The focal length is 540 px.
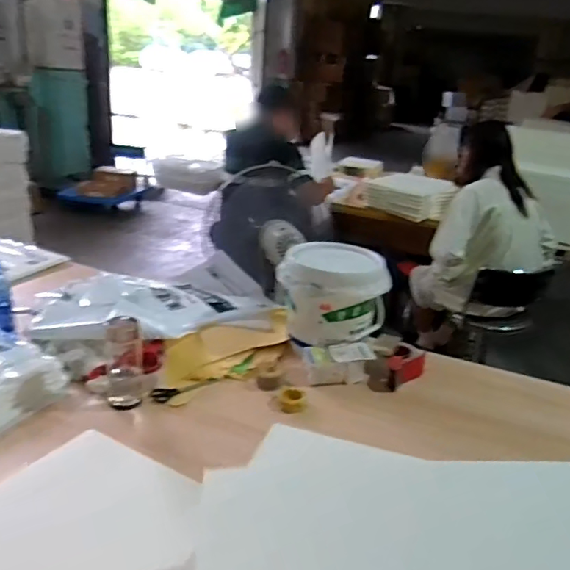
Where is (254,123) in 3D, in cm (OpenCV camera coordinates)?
(-12.7, -70.1, 237.8)

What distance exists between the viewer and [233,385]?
125.3 centimetres

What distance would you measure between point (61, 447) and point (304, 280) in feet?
2.007

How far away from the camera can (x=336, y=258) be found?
1.329 metres

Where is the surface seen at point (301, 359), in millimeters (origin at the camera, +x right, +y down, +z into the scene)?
(41, 177, 1281)

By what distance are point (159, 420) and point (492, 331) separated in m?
1.613

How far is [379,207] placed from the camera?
283.0cm

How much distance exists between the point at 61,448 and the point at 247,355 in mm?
470

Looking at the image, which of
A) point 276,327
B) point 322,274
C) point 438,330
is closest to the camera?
point 322,274

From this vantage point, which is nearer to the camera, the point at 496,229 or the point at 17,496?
the point at 17,496

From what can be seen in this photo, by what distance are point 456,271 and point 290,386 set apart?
105.9cm

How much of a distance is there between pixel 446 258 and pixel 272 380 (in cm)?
106.3

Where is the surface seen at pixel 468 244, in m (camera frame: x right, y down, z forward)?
(0.698, -0.155, 1.999)

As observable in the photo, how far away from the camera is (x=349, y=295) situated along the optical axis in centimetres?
127.7

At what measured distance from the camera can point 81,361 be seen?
4.060 feet

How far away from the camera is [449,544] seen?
0.620 meters

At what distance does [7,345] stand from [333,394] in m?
0.753

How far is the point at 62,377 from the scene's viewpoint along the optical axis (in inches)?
48.52

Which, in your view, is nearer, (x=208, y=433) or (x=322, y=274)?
(x=208, y=433)

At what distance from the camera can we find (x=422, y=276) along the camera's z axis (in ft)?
7.861

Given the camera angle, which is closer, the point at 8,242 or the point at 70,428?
the point at 70,428

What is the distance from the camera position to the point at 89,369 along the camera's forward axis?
4.013 ft

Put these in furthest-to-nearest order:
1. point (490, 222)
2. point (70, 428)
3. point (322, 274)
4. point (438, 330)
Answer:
point (438, 330) > point (490, 222) > point (322, 274) > point (70, 428)
